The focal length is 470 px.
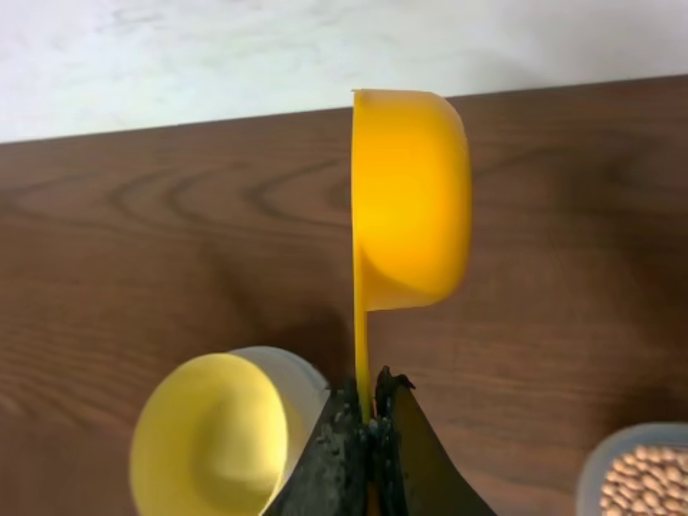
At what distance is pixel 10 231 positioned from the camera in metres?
0.607

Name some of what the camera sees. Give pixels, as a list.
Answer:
- yellow scoop (407,188)

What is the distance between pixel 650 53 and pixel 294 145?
329 mm

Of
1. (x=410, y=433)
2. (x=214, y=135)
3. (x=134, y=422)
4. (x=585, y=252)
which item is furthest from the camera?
(x=214, y=135)

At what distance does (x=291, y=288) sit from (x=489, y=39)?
0.894 feet

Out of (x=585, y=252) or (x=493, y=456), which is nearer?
(x=493, y=456)

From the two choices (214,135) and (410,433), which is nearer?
(410,433)

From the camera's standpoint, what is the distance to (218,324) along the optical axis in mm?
436

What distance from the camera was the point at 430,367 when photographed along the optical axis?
35.2cm

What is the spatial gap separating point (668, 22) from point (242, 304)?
415 millimetres

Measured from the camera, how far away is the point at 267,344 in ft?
1.341

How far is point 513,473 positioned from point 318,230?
10.05 inches

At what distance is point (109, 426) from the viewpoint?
43.3 centimetres

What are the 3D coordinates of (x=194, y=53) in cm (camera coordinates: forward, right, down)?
(45.7, -14.6, -20.0)

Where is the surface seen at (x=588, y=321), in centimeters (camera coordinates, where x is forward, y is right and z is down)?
(32.7, 17.5, 4.6)

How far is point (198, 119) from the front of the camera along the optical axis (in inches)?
21.90

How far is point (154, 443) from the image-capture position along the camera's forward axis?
0.326 metres

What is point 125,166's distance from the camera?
57.7 centimetres
